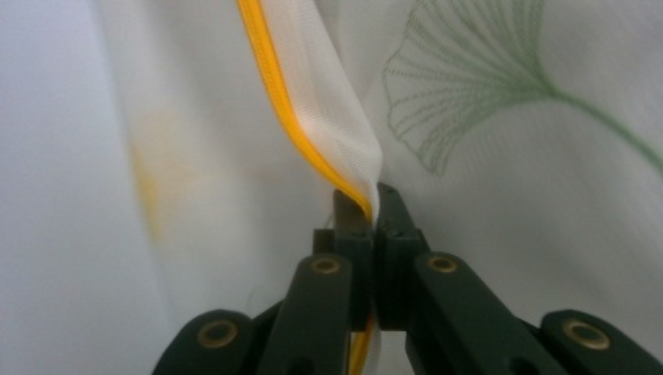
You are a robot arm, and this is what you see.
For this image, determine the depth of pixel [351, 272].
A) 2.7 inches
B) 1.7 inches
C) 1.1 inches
A
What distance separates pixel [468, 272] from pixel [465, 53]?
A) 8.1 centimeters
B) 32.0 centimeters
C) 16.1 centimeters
A
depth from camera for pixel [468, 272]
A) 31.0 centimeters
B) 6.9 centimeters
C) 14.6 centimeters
B
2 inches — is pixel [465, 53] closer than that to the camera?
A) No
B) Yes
A
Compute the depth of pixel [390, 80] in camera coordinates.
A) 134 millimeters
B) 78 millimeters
A
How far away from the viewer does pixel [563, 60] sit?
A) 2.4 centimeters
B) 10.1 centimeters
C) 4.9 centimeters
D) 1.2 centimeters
B
